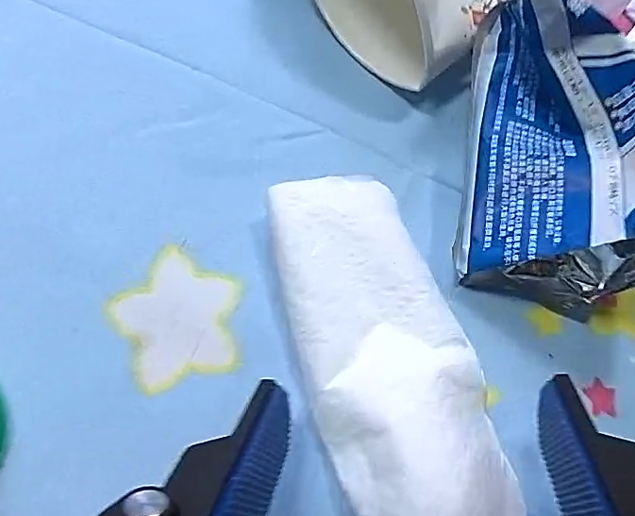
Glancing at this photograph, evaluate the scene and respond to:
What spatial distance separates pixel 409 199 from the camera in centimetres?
17.8

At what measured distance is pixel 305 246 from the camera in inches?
5.93

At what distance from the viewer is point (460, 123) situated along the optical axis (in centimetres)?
19.6

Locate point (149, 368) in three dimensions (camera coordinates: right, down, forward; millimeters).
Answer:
(-44, 28, 142)

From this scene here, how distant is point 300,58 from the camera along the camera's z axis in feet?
0.653

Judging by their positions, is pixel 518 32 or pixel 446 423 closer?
pixel 446 423

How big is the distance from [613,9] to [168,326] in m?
0.208

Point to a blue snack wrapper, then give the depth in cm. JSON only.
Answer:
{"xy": [566, 147], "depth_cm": 16.6}

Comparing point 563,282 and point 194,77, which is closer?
point 563,282

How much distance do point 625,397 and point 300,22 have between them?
176 mm

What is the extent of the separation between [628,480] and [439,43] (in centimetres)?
14.8

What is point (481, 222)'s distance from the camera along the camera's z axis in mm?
162

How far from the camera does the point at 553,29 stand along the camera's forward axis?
0.159 metres

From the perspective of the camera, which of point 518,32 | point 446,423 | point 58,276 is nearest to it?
point 446,423

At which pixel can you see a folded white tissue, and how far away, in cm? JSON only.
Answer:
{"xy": [386, 366], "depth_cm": 13.6}

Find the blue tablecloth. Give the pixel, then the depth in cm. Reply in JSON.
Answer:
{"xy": [57, 111], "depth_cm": 17.3}

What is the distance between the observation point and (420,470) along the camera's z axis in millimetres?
124

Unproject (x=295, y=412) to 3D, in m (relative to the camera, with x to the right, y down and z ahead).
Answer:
(-0.006, 0.039, 0.143)

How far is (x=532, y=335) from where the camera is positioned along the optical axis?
0.532 feet

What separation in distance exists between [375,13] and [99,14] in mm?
104
